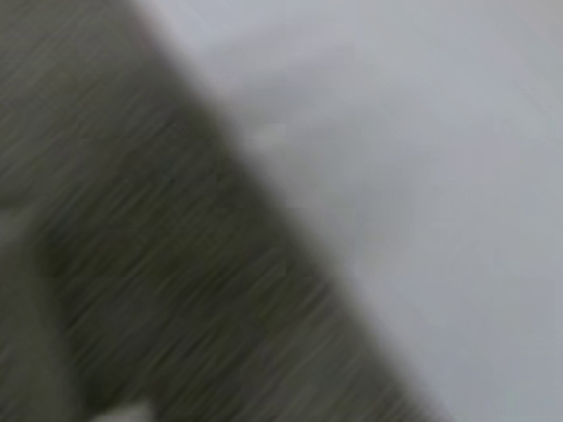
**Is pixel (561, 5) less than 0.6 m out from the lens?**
yes

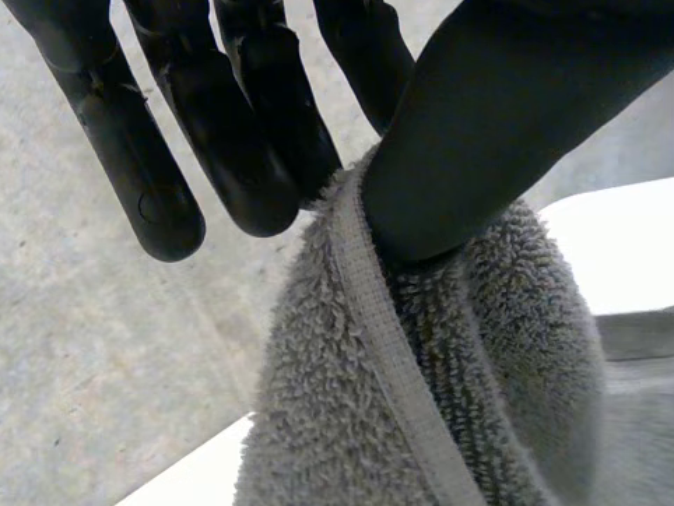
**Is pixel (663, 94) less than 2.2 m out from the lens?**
yes

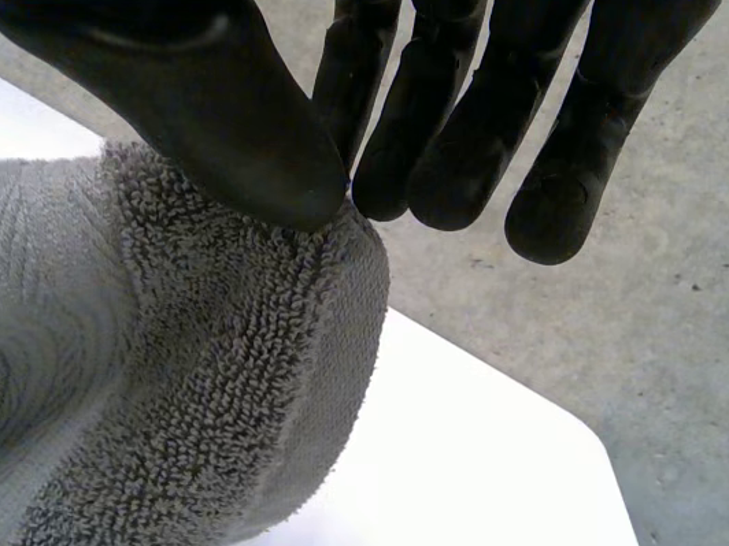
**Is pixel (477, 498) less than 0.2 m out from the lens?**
no

